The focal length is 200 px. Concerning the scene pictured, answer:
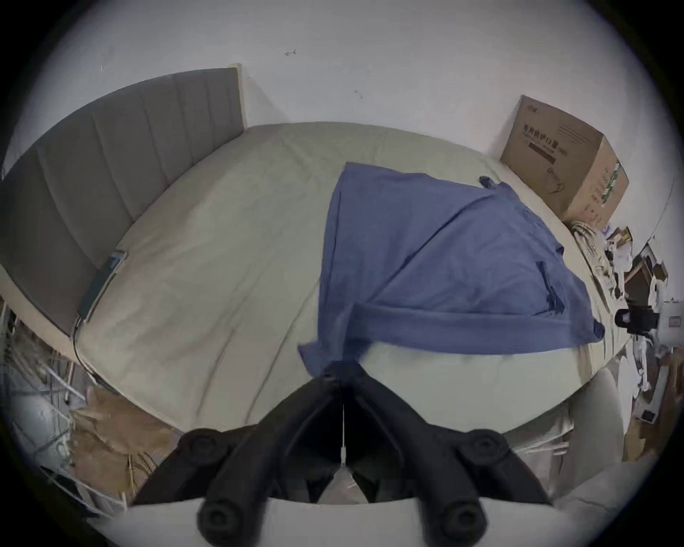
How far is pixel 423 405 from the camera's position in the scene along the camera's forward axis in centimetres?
15.3

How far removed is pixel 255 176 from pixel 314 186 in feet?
0.519

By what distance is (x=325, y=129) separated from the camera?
72.3 centimetres

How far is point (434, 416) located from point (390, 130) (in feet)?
3.487

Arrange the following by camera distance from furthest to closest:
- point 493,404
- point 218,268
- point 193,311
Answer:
point 218,268, point 193,311, point 493,404

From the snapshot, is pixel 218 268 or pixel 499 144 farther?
pixel 499 144

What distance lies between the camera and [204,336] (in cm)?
18.2

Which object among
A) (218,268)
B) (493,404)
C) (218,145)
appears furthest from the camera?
(218,145)

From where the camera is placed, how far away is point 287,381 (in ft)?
0.547

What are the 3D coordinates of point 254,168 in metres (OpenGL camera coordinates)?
(-0.225, 0.272, -0.442)

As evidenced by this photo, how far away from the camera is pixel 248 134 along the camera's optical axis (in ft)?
2.362

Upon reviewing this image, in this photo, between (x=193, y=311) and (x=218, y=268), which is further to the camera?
(x=218, y=268)

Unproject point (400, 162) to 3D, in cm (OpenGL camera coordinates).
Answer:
(16.6, 32.0, -50.8)

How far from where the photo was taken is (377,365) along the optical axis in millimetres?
176

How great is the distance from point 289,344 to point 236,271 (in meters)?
0.123

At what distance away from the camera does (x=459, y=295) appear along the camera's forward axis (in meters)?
0.210

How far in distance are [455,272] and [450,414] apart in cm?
16.6

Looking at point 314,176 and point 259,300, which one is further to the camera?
point 314,176

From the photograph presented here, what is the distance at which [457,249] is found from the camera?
254 millimetres

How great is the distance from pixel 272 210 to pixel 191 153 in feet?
1.690

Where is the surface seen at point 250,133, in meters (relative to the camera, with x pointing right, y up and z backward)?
(-0.422, 0.646, -0.721)

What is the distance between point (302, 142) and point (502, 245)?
2.083 ft

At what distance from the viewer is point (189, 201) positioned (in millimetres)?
353
